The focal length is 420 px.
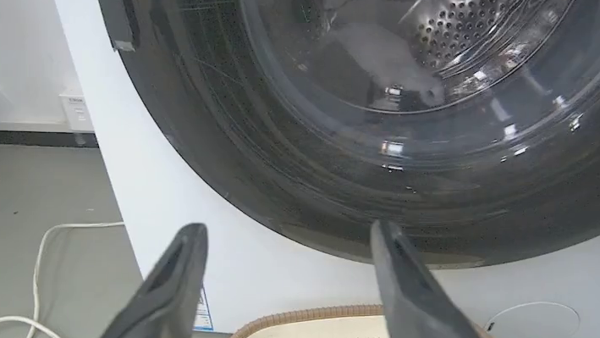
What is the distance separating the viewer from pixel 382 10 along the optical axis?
1.192ft

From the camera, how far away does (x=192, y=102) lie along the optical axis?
346 millimetres

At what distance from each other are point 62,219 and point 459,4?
2.703 feet

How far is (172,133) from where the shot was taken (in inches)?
14.20

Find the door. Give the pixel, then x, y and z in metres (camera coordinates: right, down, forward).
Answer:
(228,135), at (-0.062, -0.028, 0.359)

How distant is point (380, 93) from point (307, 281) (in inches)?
9.28

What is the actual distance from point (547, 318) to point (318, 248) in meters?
0.314

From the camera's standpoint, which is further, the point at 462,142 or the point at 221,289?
the point at 221,289

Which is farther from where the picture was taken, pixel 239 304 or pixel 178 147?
pixel 239 304

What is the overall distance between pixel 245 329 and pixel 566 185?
12.96 inches

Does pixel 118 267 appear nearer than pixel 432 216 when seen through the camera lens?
No

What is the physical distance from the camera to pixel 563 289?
1.504 feet

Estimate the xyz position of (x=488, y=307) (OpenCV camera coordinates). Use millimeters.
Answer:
(227, 168, 485)

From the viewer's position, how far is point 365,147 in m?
0.393

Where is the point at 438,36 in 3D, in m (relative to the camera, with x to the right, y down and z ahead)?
(0.119, -0.114, 0.369)

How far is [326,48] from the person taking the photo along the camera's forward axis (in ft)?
1.235

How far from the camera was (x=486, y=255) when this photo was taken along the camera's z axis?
1.259 ft

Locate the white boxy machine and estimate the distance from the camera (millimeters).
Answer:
[279, 278], 489 millimeters

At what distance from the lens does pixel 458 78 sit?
382mm
